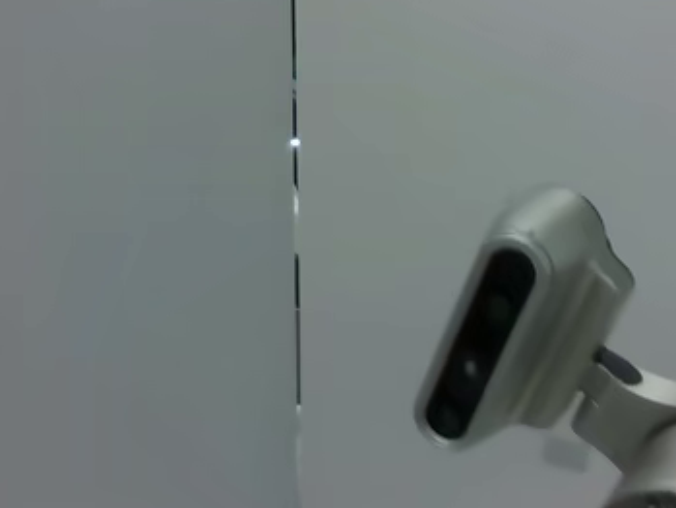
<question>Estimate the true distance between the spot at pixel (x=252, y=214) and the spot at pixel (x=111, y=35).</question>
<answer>20.3 cm</answer>
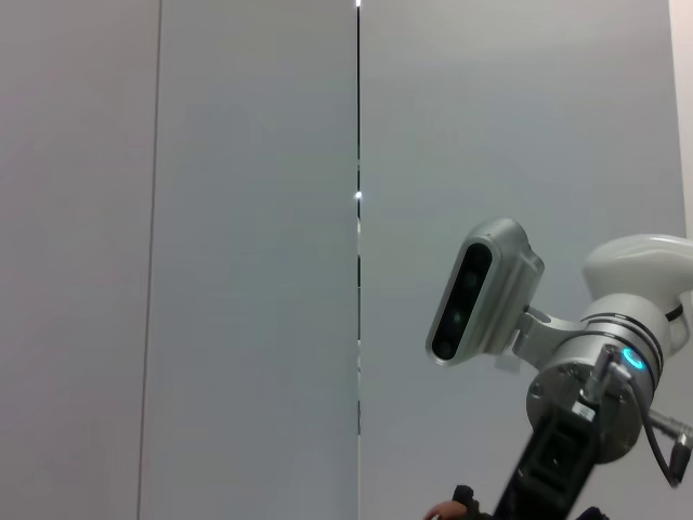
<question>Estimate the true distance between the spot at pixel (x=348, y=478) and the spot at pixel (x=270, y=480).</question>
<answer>18.5 cm</answer>
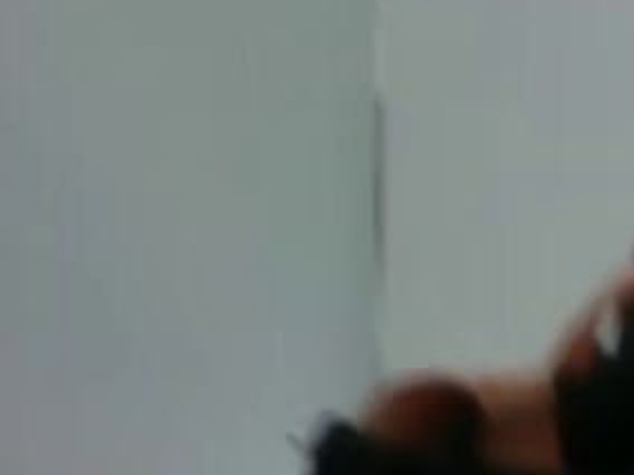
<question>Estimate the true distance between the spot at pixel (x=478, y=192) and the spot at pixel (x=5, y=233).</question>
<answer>39.0 cm</answer>
